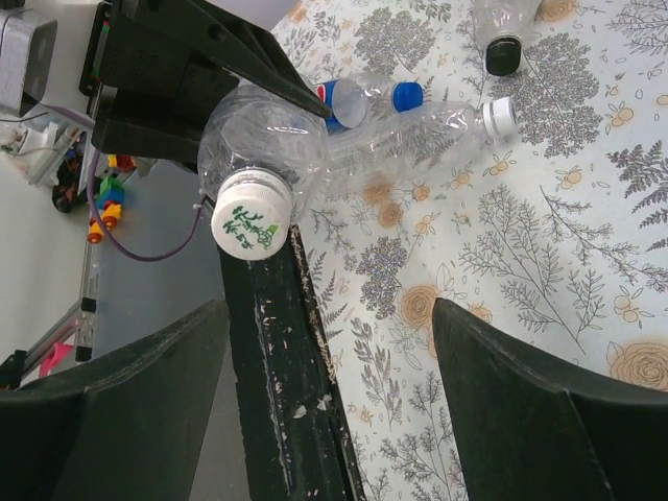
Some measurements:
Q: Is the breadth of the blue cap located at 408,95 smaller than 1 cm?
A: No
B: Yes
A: A: No
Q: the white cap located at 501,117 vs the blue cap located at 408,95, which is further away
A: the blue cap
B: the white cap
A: A: the blue cap
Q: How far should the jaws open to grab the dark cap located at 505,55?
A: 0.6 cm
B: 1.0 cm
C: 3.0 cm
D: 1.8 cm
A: C: 3.0 cm
